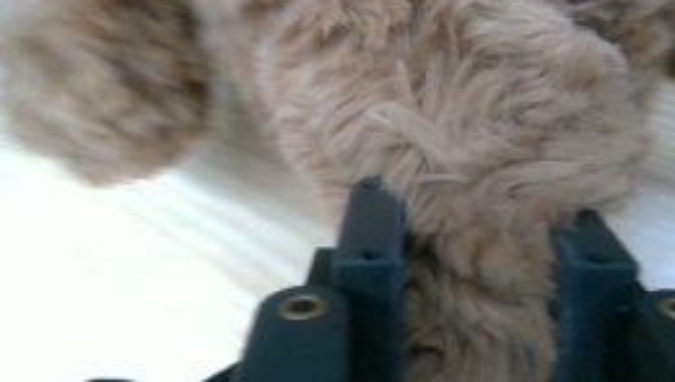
bear position in the image ... (476, 76)
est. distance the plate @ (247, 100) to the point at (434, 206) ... can't see any plate
